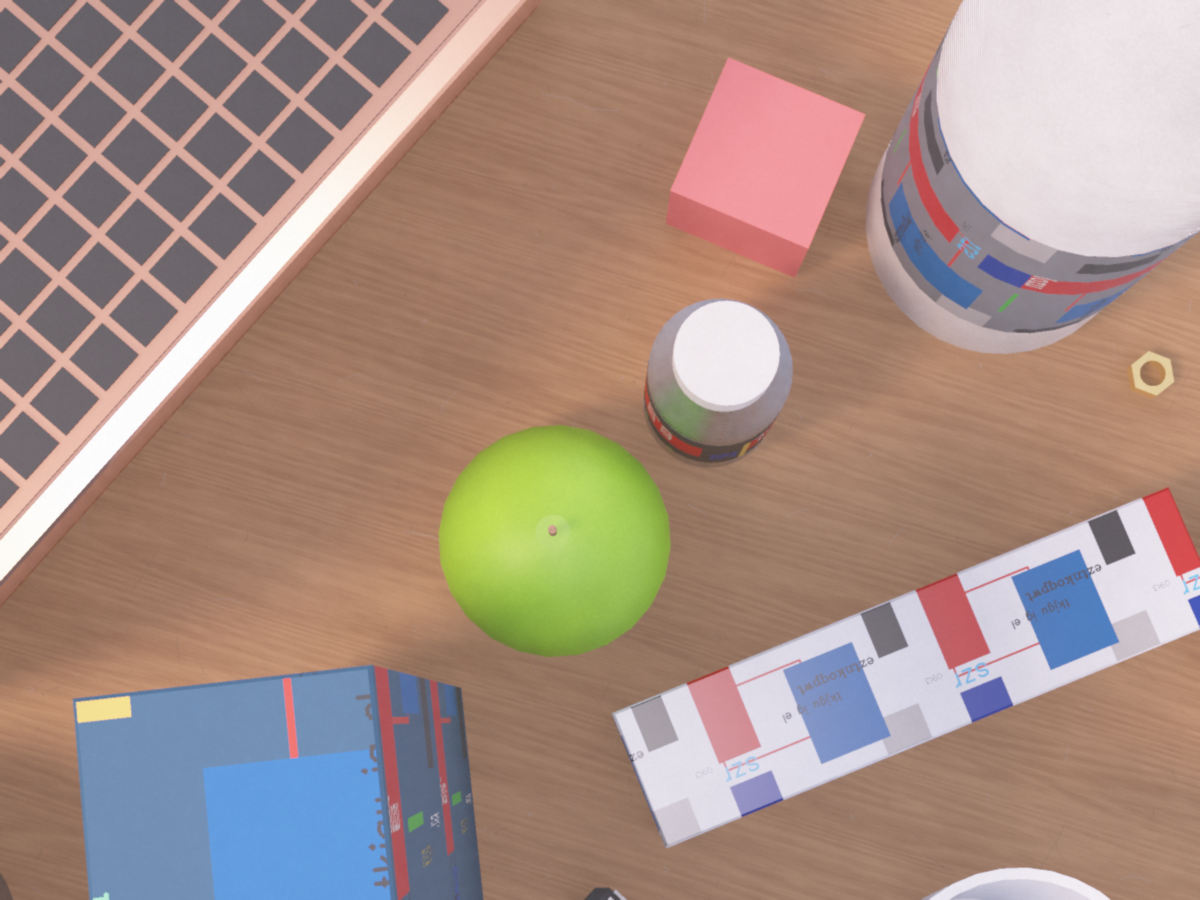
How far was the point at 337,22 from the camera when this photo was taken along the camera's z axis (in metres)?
0.737

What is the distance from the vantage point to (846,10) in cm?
75.2

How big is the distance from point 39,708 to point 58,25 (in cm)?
22.4

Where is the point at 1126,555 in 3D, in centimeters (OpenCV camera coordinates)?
(16.3, 3.3, 69.2)

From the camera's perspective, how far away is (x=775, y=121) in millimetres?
699

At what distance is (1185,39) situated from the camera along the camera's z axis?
1.547ft

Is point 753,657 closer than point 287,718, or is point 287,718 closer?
point 287,718

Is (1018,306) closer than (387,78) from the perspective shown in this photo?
Yes

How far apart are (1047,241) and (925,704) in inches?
6.68

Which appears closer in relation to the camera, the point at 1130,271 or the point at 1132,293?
the point at 1130,271

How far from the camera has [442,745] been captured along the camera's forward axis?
60.4 cm

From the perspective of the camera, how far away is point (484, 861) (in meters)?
0.717

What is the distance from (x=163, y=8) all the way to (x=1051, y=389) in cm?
31.8

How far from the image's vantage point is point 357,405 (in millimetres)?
735

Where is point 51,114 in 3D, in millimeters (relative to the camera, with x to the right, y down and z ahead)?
(-180, -110, 734)

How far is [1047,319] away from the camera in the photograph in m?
0.674

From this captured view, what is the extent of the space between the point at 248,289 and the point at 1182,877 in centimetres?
37.1

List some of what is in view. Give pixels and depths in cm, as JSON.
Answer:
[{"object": "nut", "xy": [1162, 368], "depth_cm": 73.3}, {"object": "cube", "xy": [762, 167], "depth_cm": 69.8}]
